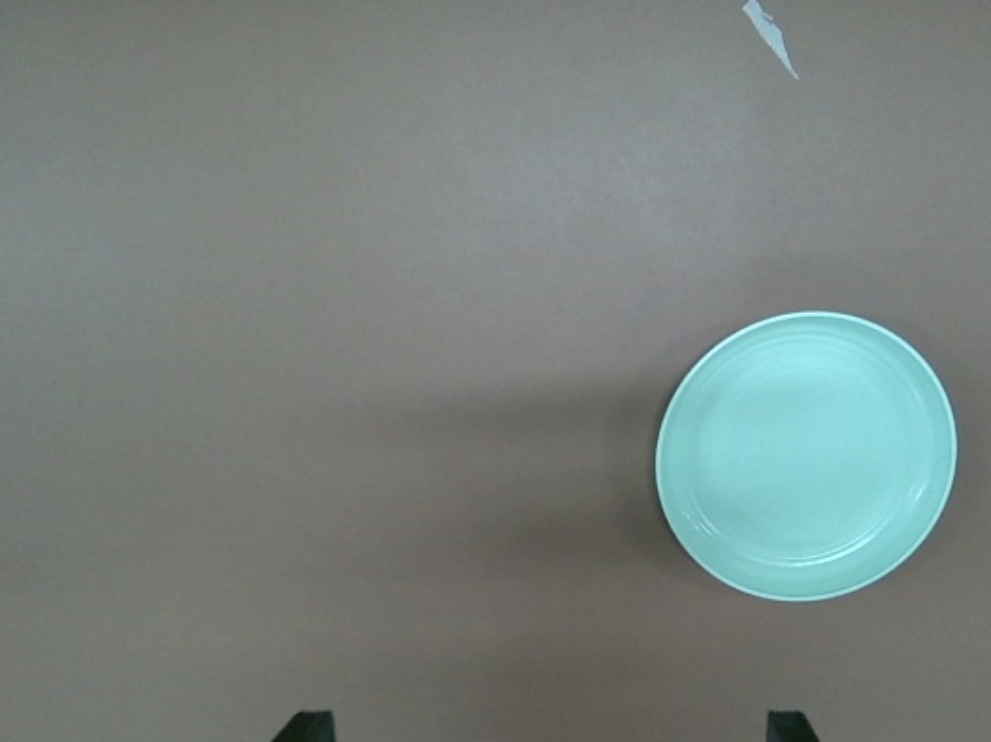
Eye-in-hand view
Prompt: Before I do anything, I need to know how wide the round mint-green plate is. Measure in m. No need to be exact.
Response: 0.20 m

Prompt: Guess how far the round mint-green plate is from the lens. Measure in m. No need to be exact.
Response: 0.50 m

